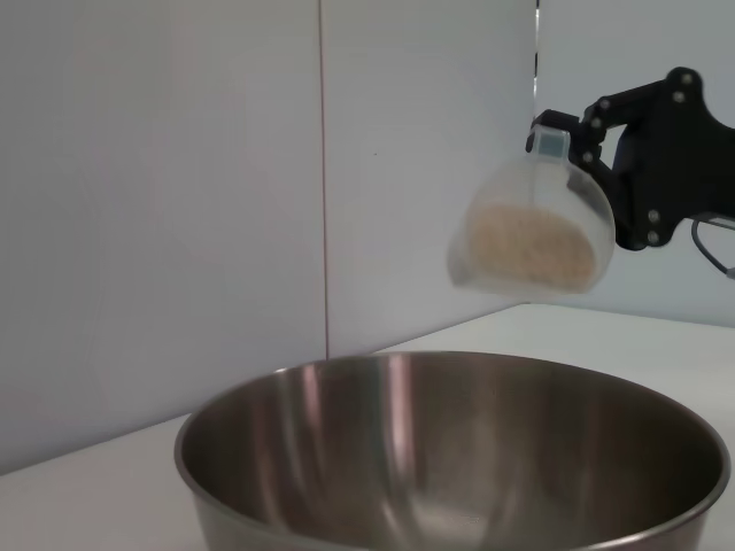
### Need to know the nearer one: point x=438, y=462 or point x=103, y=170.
Point x=438, y=462

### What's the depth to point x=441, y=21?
75.9 cm

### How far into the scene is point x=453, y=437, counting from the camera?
37.4 cm

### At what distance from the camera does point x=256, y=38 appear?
58.3 cm

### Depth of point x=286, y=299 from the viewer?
63.9 cm

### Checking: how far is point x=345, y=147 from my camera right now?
67.2 cm

